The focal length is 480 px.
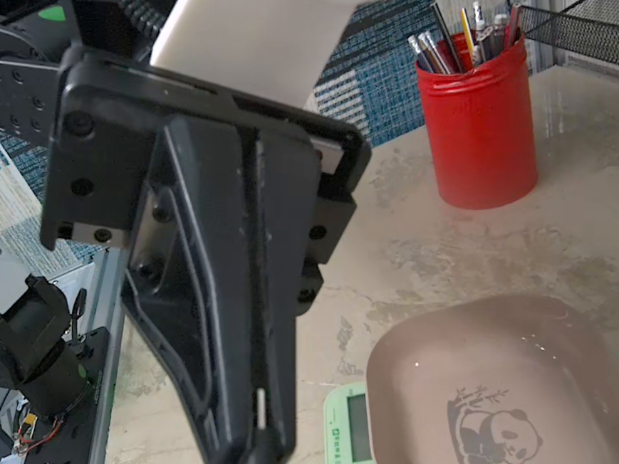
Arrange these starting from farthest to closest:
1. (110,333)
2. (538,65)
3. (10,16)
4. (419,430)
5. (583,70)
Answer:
(538,65) → (583,70) → (110,333) → (419,430) → (10,16)

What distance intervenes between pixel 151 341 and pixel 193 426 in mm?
37

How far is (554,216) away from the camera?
51.7cm

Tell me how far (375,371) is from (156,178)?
28.8 centimetres

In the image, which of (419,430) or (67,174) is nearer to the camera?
(67,174)

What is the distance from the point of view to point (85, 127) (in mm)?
130

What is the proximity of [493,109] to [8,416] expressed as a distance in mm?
619

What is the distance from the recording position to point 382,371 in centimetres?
39.6

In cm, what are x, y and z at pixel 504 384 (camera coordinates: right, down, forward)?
(14.7, 11.0, 38.8)

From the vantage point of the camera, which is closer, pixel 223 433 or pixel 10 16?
pixel 223 433

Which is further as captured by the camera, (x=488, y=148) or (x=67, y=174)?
(x=488, y=148)

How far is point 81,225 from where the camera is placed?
0.151 m

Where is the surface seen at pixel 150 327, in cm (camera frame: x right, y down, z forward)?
(-5.0, 2.8, 14.6)

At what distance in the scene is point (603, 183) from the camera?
532mm

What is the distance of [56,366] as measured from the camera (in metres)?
0.479

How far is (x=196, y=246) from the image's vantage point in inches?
4.68

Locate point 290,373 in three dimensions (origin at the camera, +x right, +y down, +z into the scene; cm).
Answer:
(-0.5, 3.0, 10.9)

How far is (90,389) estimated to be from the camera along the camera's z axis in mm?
514

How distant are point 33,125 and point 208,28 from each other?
0.132 m

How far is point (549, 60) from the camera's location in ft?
2.561

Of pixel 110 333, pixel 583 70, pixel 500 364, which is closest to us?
pixel 500 364

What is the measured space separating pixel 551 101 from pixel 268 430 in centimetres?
71.1

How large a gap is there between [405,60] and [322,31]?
668mm
